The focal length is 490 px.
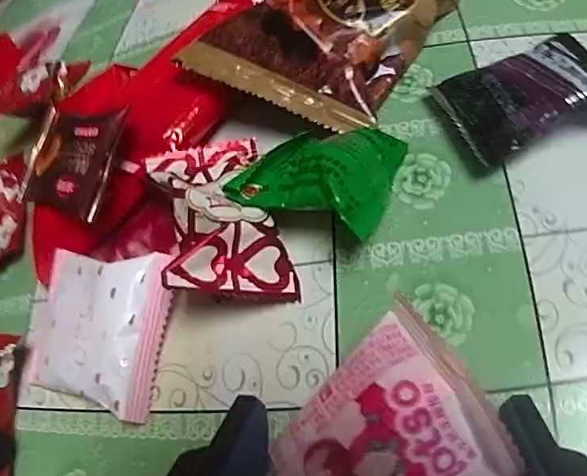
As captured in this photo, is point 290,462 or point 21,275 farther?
point 21,275

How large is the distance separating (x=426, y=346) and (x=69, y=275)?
133 mm

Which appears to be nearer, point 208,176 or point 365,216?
point 365,216

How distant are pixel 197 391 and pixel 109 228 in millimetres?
78

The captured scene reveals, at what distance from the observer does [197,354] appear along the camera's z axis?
0.507 feet

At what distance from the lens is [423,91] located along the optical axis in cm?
17.8

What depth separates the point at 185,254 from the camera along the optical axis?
145 mm

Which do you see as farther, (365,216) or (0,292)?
(0,292)

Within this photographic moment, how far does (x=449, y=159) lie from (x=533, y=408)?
9.1 centimetres

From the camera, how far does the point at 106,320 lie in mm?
152

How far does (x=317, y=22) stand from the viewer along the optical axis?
168 mm

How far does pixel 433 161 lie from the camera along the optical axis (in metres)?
0.161

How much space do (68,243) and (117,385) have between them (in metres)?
0.075

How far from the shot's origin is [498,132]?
14.8cm

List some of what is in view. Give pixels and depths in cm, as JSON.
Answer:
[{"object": "pink packet", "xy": [388, 441], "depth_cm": 9.7}]

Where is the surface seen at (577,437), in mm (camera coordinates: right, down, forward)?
(72, 52, 104)

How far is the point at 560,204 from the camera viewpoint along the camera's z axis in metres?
0.138

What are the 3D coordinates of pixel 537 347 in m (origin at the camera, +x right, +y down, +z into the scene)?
(0.066, 0.030, 0.120)
